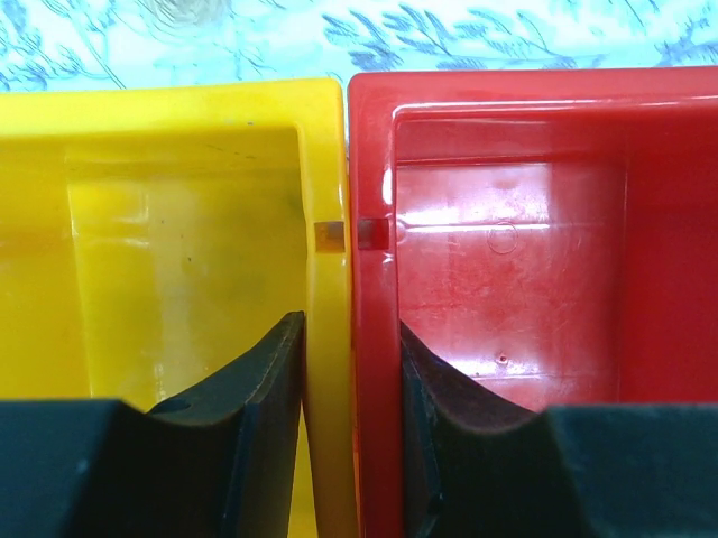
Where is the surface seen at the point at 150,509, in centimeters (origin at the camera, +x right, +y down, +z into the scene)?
(-1.3, 1.6, 2.9)

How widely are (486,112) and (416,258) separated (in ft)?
0.247

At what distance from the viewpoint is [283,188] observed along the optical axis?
0.535 feet

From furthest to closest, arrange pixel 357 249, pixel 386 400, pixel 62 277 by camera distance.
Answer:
pixel 62 277 → pixel 357 249 → pixel 386 400

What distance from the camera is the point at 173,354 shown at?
0.174 meters

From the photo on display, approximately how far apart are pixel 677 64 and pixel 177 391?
235 millimetres

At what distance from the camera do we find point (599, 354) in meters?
0.176

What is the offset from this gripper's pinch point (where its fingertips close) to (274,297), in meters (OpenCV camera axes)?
(-0.028, -0.009, 0.021)

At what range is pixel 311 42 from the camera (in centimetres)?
16.7

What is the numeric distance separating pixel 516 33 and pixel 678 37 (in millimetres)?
63

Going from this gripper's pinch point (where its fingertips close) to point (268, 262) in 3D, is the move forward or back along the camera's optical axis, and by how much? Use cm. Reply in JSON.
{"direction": "forward", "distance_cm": 1.9}

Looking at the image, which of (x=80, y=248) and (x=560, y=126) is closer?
(x=560, y=126)

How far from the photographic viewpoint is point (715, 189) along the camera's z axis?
0.142m

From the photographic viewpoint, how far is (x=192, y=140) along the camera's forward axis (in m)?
0.112

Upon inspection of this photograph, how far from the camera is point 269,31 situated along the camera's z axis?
16.6cm

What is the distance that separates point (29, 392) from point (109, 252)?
0.056 m

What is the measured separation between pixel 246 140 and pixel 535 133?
0.081 meters

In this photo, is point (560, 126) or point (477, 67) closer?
point (560, 126)

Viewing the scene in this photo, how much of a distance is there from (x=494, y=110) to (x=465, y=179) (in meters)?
0.065

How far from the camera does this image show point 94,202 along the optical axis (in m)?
0.164

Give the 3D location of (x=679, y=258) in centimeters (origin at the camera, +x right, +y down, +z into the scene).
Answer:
(11.7, -0.5, 15.4)

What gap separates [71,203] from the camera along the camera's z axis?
0.164 m

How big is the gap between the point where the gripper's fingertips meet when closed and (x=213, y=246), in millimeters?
61

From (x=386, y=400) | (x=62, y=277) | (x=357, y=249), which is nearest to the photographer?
(x=386, y=400)

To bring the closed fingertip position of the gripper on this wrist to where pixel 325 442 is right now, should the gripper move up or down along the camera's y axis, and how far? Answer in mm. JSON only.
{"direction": "down", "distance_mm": 22}

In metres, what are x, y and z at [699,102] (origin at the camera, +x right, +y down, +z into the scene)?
(0.082, -0.040, 0.102)
